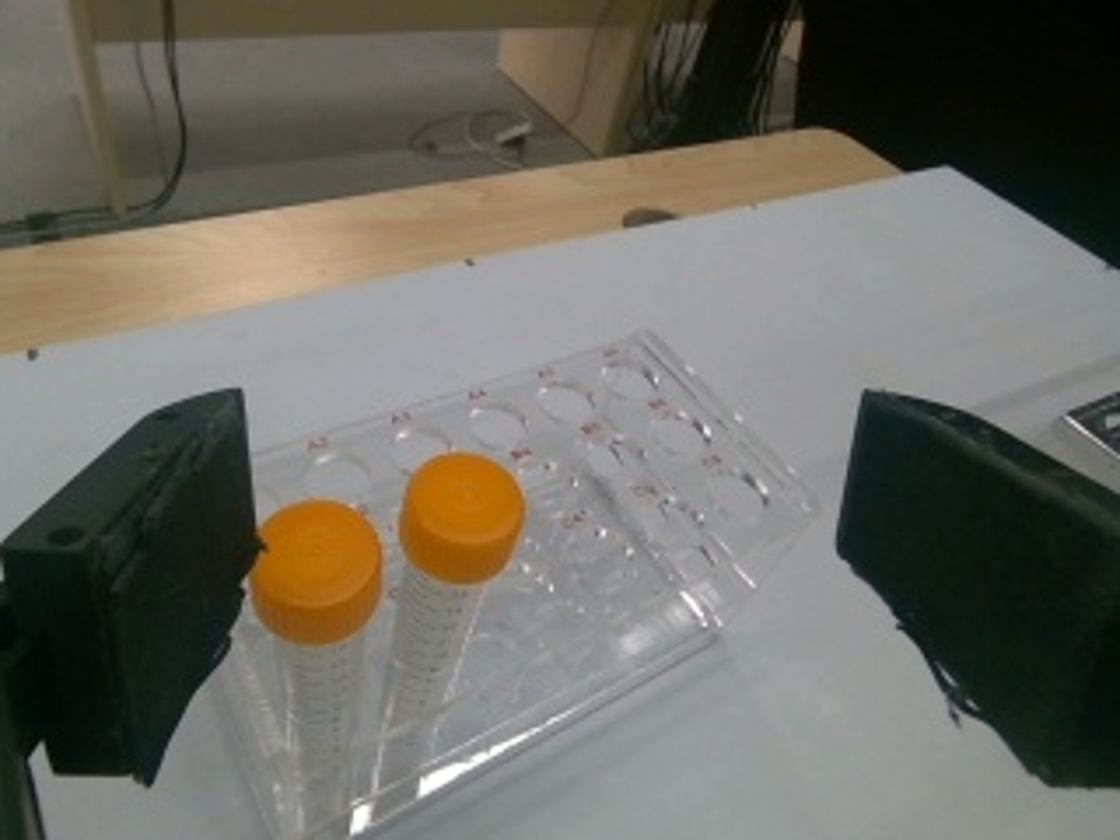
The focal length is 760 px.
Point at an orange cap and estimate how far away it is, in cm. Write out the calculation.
Location: (316, 568)
Edge pixels: (315, 502), (315, 642)
Apparent size = 642 - 502 = 140 px
Actual size ≈ 2.2 cm
Distance from the camera = focal length · actual size / apparent size = 760 · 2.2 / 140 = 11.9 cm
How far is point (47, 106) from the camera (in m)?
1.789
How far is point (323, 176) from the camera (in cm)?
173.6
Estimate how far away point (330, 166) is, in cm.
177.3
